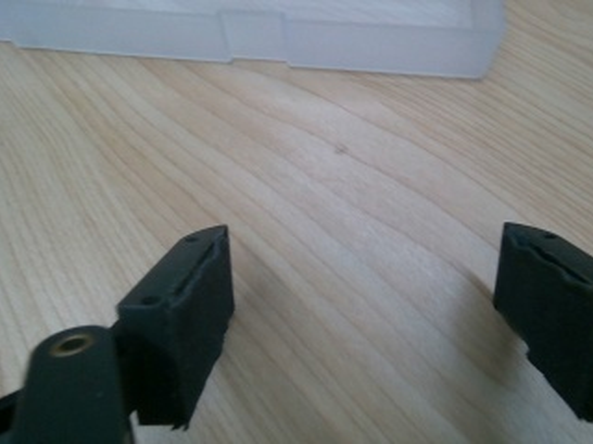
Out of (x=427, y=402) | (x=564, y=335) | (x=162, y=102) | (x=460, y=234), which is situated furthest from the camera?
(x=162, y=102)

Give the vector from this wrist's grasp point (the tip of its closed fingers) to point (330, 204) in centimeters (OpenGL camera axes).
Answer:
(-0.8, 1.2, -0.9)

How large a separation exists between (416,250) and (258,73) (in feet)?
0.292

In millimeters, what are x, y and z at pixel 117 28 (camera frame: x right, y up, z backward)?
(-65, 71, -153)

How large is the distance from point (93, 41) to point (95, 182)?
0.212 feet

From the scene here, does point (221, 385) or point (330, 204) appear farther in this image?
point (330, 204)

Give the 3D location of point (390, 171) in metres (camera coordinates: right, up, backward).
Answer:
(0.029, 0.016, -0.124)

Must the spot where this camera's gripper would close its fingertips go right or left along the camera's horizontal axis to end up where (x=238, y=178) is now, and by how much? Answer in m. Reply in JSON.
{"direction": "left", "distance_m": 0.036}

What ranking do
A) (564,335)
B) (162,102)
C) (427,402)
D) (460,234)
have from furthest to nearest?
(162,102), (460,234), (427,402), (564,335)

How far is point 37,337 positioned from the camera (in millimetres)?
107

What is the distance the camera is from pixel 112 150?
13.7 centimetres

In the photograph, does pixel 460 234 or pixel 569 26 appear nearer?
pixel 460 234

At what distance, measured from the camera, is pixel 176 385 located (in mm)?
65

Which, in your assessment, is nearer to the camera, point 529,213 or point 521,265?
point 521,265

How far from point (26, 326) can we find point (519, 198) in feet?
0.460

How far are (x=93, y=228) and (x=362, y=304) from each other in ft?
0.264

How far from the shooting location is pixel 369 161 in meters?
0.127

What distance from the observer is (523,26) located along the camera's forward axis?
0.509 feet

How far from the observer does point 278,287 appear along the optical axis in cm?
10.8

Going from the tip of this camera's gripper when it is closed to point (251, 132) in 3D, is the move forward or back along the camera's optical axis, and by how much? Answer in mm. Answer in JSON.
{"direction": "forward", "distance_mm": 25}

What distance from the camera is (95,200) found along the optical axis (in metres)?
0.127

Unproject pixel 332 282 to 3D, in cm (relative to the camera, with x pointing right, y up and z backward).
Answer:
(1.0, -1.6, -10.8)

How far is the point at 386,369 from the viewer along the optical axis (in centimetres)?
9.5

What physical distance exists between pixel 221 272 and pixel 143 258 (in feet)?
0.133

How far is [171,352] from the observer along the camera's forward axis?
2.52 inches

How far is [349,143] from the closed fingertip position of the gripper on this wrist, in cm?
3.8

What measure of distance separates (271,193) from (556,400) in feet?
0.300
